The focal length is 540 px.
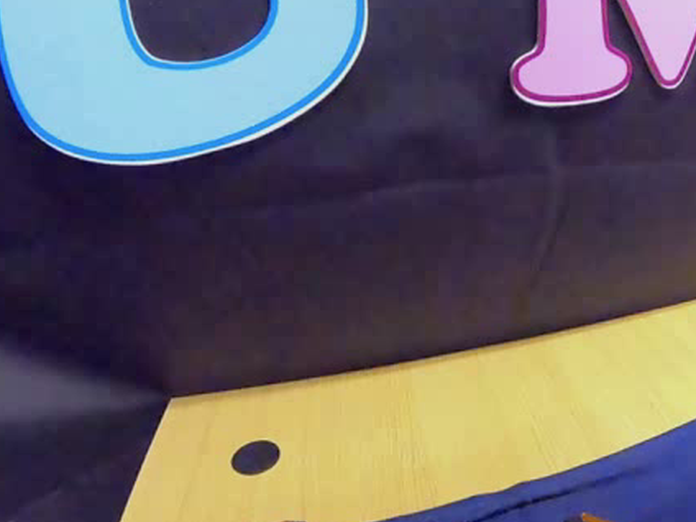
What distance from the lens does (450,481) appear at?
0.405m

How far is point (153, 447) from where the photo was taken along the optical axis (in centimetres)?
52.2

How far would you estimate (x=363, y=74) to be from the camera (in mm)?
362

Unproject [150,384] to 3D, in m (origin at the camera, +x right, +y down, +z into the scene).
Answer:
(-0.231, 0.155, 0.558)

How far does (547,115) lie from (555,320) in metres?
0.268

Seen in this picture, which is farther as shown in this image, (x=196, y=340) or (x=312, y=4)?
(x=196, y=340)

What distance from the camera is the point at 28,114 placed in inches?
13.27

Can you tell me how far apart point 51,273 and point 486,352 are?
0.466 metres

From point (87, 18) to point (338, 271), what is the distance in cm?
32.6

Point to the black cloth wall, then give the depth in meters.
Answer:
(360, 219), 0.443 meters

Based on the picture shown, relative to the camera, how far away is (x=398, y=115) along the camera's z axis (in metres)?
0.387

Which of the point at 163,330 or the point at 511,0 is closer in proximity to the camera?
the point at 511,0

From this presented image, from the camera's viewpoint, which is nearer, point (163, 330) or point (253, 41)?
point (253, 41)

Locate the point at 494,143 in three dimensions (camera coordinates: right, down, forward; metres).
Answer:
(0.117, -0.110, 0.406)

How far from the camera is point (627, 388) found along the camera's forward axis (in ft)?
1.504

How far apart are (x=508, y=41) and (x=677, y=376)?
0.406 metres

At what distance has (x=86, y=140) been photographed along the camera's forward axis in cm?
35.8

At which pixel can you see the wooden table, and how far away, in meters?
(524, 399), 0.482 meters

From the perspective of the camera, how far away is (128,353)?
1.709 feet
